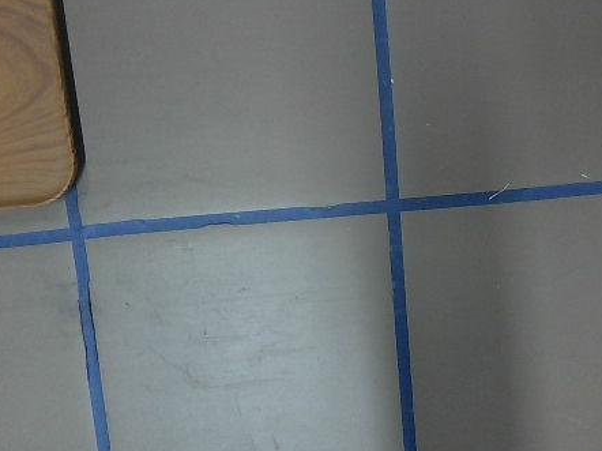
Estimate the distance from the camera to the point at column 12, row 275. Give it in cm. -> Around 49.9 centimetres.
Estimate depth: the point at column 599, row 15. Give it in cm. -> Around 45.2 centimetres.
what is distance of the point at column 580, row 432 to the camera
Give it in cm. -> Around 47.9 centimetres.
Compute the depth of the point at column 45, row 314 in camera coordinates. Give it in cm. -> Around 50.0 centimetres.
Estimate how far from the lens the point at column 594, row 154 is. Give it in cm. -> Around 46.1 centimetres.
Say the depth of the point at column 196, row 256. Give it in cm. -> Around 48.8 centimetres.
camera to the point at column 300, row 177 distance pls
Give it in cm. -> Around 47.8 centimetres.
